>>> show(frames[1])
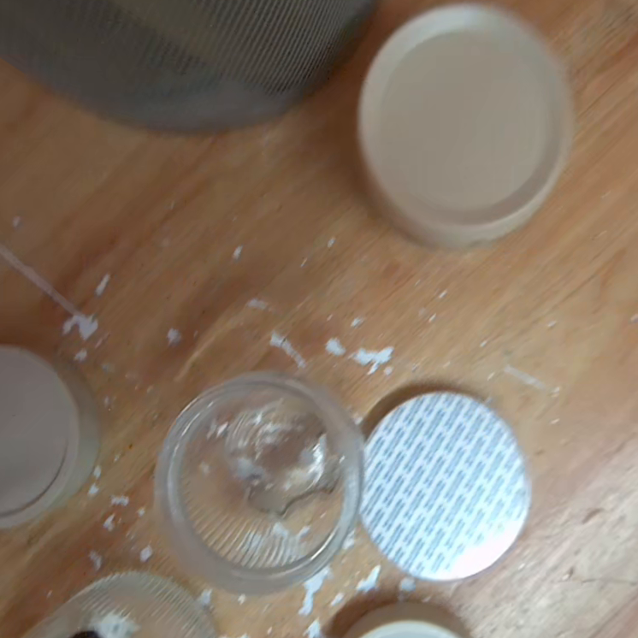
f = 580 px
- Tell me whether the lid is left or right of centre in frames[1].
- right
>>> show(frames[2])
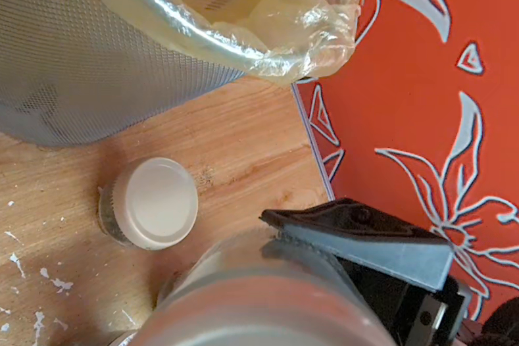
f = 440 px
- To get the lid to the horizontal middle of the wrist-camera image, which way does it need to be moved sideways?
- right
